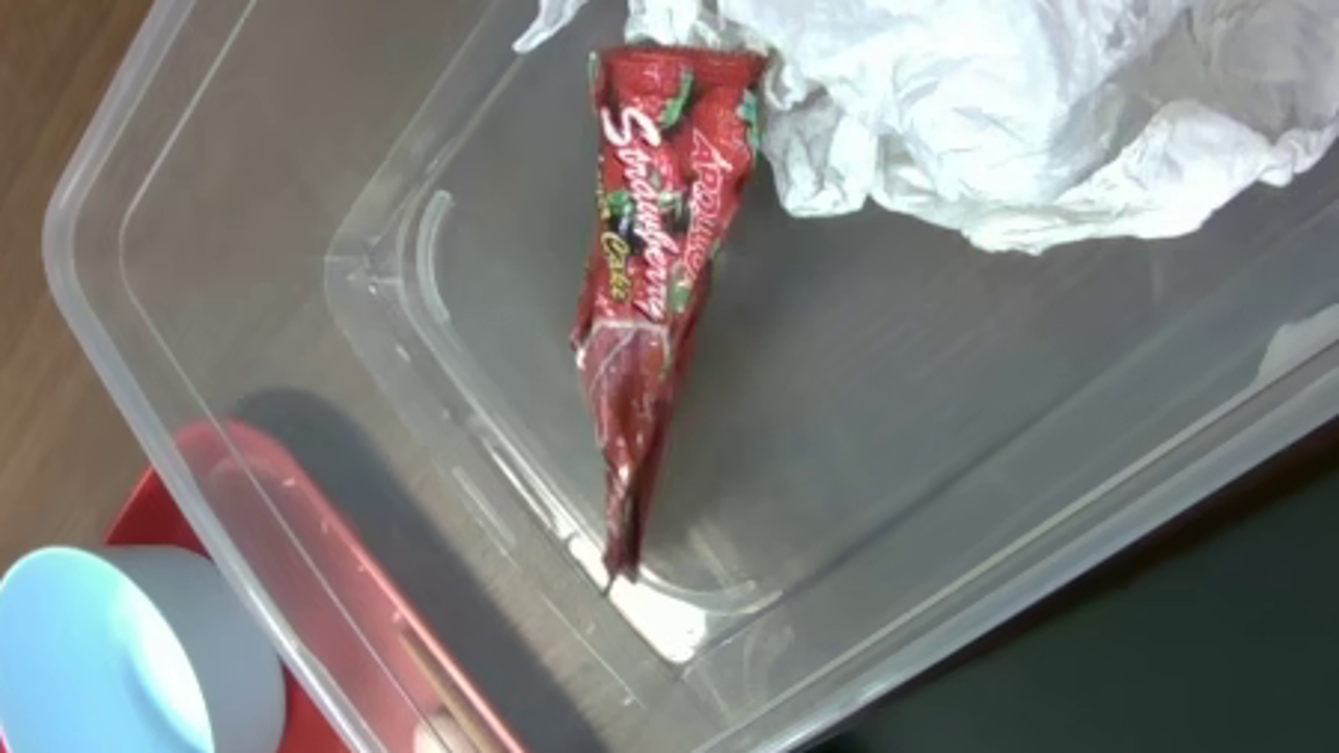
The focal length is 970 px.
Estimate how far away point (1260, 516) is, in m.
0.208
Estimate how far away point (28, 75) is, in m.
0.362
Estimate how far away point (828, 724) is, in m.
0.159
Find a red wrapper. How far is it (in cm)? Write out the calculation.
Location: (673, 96)
Edge pixels: (641, 542), (679, 49)
Span in pixels = √((679 - 641)² + (542 - 49)²) = 494 px
Real span ≈ 12.3 cm
Depth = focal length × real span / span in pixels = 970 × 12.3 / 494 = 24.2 cm
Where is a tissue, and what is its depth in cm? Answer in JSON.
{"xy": [1045, 81], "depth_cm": 14.7}
